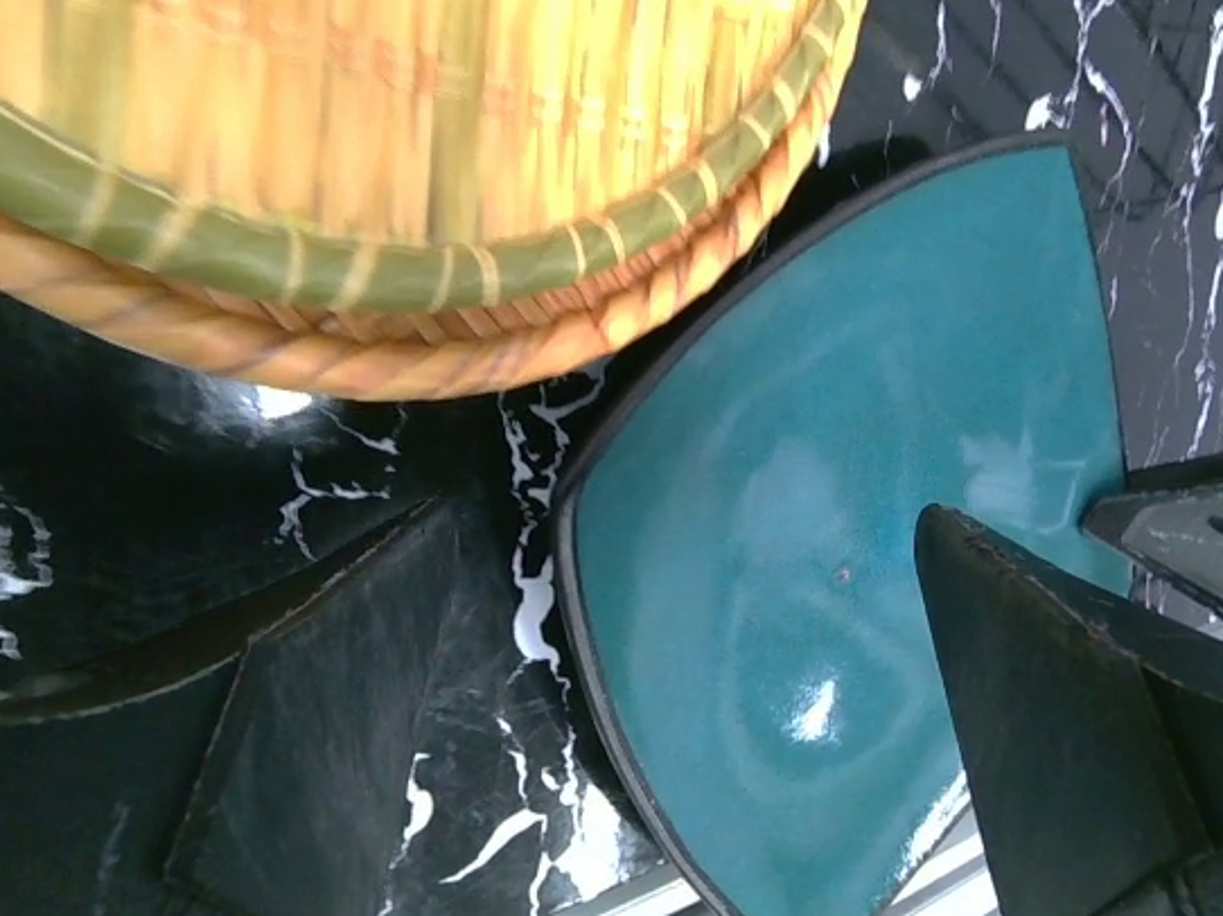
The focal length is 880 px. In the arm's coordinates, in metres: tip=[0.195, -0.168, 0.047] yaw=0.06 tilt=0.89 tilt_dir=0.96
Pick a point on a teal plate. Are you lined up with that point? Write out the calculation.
Teal plate: pixel (912, 362)
Going straight down, the gripper lands at: (607, 492)
Error right in the picture ~ 0.084 m
Error up in the picture ~ 0.019 m
Picture right, in the arm's axes = (cos(yaw), sin(yaw)) = (cos(0.06), sin(0.06)) = (0.998, 0.060)
Picture up, in the arm's axes = (-sin(yaw), cos(yaw)) = (-0.060, 0.998)
Move = error right * picture right + error up * picture up = 0.084 * (0.998, 0.060) + 0.019 * (-0.060, 0.998) = (0.083, 0.024) m
New position = tip + move = (0.195, -0.168) + (0.083, 0.024) = (0.278, -0.144) m
Distance to move = sqrt(0.083**2 + 0.024**2) = 0.086 m
Lined up (within 0.02 m)? 0.086 >= 0.02, so no
